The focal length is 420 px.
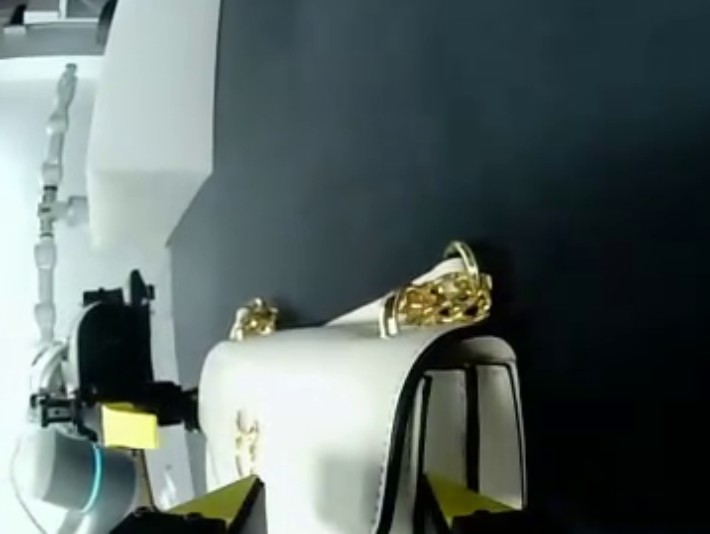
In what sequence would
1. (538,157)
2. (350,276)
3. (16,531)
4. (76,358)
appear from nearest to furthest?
(538,157)
(350,276)
(76,358)
(16,531)

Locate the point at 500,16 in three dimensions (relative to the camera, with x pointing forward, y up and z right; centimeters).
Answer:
(13.2, 9.6, 5.5)

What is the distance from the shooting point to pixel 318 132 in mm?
244

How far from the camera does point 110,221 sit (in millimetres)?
539

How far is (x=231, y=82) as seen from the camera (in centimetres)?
40.7

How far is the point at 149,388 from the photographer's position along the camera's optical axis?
315 millimetres

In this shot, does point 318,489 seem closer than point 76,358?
Yes

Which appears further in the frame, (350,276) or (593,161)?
(350,276)

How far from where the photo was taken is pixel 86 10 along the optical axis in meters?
2.353

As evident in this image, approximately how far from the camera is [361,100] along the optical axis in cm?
20.7

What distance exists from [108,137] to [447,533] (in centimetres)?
47.0

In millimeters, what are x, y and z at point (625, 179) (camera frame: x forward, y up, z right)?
(99, 27, 75)

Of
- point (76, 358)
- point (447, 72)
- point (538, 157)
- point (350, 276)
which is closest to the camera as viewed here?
point (538, 157)

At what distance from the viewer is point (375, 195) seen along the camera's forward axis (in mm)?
196

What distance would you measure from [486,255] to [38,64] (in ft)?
11.827

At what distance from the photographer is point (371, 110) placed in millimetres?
199

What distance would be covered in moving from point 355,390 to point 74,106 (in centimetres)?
340.7

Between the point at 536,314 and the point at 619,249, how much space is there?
35 mm

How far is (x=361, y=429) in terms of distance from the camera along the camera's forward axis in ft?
0.353

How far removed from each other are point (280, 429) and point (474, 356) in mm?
72

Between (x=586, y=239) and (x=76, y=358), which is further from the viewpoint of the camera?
(x=76, y=358)

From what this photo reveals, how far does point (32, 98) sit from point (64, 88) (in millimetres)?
958

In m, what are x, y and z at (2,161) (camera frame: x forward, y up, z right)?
(2.055, 0.823, -2.358)
